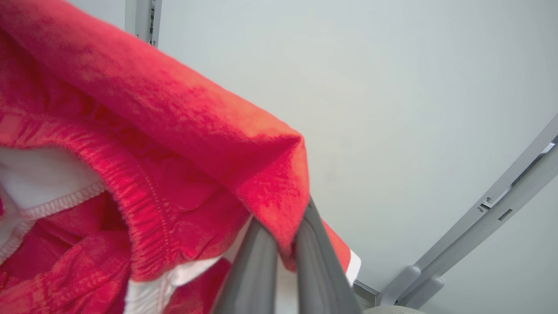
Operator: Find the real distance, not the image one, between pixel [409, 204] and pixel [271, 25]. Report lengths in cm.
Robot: 56.8 cm.
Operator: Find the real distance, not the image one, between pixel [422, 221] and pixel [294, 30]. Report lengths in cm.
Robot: 57.7 cm.
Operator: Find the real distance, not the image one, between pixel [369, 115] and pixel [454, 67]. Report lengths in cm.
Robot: 18.7 cm.
